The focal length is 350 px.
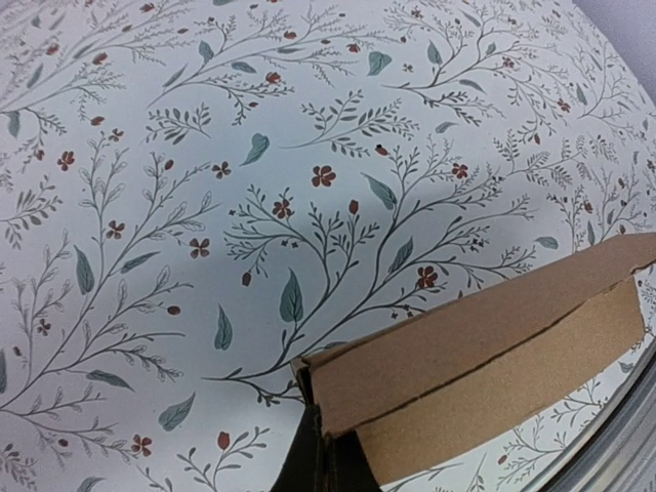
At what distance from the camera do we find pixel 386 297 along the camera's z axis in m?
0.215

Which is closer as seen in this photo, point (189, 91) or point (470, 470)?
point (470, 470)

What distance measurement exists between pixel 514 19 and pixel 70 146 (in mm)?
480

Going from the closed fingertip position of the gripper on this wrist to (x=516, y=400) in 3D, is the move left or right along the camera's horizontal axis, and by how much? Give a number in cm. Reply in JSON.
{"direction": "right", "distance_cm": 7.4}

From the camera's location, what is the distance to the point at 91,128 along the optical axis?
8.72 inches

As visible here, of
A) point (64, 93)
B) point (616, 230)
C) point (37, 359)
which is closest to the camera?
point (37, 359)

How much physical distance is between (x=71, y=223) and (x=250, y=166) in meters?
0.136

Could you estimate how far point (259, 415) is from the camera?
0.614ft

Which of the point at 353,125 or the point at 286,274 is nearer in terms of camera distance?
the point at 286,274

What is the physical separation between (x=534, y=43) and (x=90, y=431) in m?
0.551

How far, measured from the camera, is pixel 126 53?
0.798ft

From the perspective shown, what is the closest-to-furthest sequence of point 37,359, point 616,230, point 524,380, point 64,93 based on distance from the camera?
point 524,380 < point 37,359 < point 64,93 < point 616,230

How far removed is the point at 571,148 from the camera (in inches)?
10.83

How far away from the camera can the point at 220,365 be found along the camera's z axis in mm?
192

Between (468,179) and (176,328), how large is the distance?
0.228 metres

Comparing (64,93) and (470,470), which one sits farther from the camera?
(64,93)

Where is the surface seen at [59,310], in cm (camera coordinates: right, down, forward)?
(-17.8, 4.6, 18.5)

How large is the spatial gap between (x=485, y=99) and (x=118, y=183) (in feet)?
1.003

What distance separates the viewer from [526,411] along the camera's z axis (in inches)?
4.45

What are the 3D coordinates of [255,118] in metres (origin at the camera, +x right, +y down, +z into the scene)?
(-0.050, -0.088, 0.238)

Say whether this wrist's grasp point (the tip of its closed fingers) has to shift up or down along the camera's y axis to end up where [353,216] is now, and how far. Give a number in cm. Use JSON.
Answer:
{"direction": "up", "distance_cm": 6.8}

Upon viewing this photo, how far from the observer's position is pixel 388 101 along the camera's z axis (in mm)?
256

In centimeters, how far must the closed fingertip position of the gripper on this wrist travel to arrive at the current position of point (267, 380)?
11.0

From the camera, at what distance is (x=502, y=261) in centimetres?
23.2

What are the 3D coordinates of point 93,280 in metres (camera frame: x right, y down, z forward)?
(-0.151, 0.026, 0.194)

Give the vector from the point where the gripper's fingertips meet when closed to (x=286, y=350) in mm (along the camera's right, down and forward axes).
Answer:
(-23, 12, 107)

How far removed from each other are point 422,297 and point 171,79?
249 millimetres
